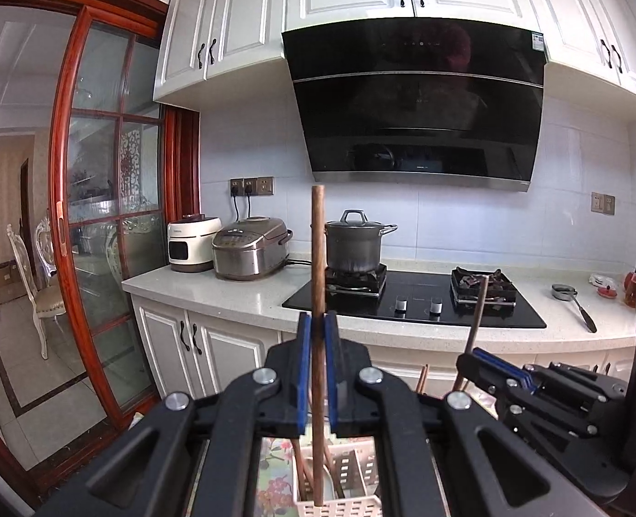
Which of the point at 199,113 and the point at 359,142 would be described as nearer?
the point at 359,142

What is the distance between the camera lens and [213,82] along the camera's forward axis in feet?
3.189

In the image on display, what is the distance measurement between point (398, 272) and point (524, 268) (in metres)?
0.597

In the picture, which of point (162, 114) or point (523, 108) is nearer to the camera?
point (523, 108)

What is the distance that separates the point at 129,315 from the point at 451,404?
5.177 ft

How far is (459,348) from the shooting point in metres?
0.616

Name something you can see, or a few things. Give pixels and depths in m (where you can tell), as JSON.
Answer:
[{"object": "brown wooden stick-like utensil handle", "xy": [317, 243]}, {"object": "ladle", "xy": [586, 318]}, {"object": "kitchen counter", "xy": [226, 294], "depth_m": 0.946}, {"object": "lidded pot", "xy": [354, 243], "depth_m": 0.895}, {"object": "red-framed glass sliding door", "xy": [102, 225]}]

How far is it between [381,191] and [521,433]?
115.7 centimetres

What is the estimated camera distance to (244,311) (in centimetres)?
81.1

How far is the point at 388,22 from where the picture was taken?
2.110ft

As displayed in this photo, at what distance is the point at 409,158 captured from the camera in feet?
3.200

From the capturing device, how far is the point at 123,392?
1138 mm

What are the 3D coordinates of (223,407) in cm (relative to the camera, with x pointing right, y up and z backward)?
(-2.4, -3.8, -6.1)

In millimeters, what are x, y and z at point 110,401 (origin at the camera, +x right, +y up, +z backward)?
(-1035, -726, -999)

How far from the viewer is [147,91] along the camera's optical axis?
44.14 inches

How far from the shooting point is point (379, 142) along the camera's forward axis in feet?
3.178

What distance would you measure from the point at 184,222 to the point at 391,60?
41.53 inches

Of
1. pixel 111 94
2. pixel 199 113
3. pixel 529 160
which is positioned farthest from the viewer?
pixel 199 113
